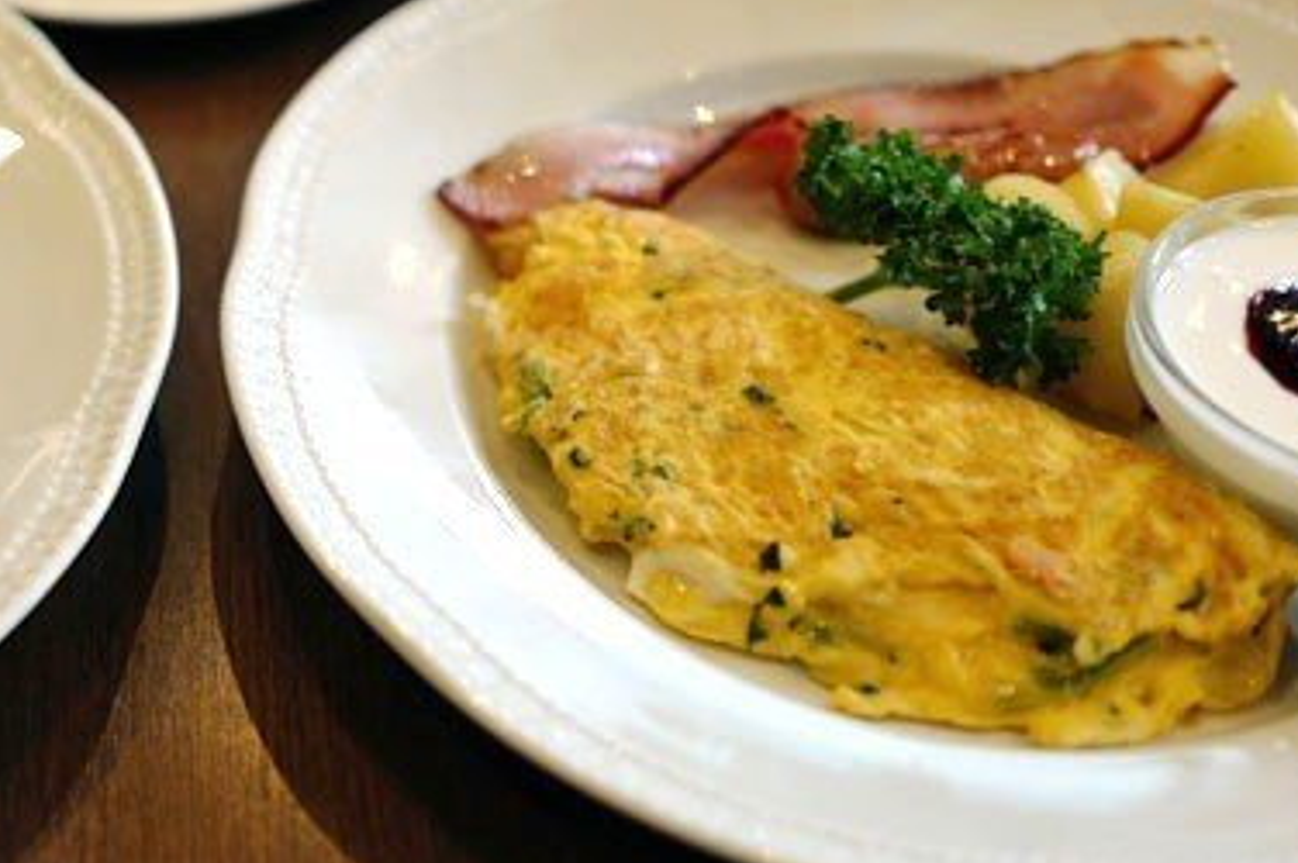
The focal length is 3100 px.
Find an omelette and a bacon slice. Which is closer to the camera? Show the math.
Omelette: at (868, 495), depth ≈ 51.0 cm
Bacon slice: at (937, 115), depth ≈ 59.0 cm
Depths: 51.0 < 59.0
Answer: omelette
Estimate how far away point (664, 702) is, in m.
0.48
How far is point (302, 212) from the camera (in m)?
0.56
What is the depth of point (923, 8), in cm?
61.6
